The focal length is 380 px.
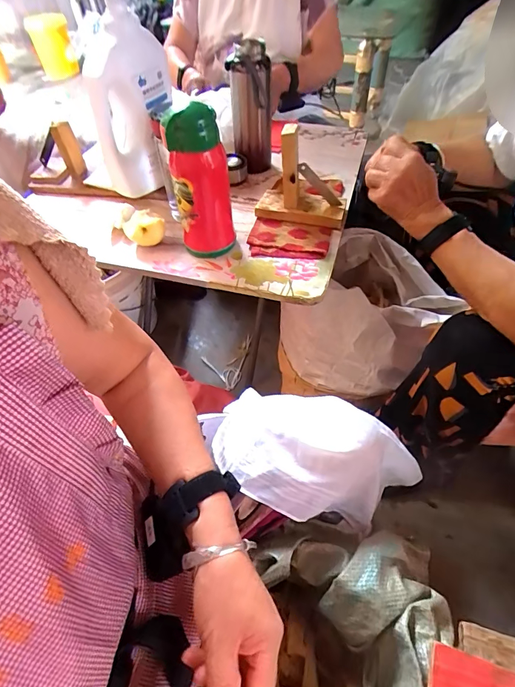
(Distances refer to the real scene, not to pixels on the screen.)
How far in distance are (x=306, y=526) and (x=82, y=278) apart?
41.1 centimetres

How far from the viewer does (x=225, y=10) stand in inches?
36.56

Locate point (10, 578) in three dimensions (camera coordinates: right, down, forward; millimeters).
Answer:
(-132, 126, 202)

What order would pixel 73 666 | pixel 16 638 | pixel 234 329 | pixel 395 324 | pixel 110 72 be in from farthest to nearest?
pixel 234 329, pixel 395 324, pixel 110 72, pixel 73 666, pixel 16 638

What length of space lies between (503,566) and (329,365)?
1.676ft

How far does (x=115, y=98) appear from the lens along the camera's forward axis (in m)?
0.606

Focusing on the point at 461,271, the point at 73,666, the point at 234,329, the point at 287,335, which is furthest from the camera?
the point at 234,329

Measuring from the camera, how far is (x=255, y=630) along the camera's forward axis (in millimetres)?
271

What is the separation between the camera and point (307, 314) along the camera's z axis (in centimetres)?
71.4

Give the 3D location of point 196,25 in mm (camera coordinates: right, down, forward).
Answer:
(-164, -849, 1006)

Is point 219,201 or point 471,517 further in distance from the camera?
point 471,517

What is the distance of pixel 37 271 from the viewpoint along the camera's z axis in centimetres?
24.9

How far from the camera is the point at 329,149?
2.859ft

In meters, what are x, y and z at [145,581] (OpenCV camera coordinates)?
(-0.098, 0.208, 0.329)

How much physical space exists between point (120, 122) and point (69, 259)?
0.512m

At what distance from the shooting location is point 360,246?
2.625 feet

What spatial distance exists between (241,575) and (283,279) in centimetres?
38.4

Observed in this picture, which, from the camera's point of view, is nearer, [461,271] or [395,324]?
[461,271]

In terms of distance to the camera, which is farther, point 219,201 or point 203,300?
point 203,300

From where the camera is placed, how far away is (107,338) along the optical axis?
0.324 meters

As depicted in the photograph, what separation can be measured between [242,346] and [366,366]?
0.465 m

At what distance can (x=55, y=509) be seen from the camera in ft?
0.754

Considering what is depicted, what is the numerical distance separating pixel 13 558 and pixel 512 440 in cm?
67.8
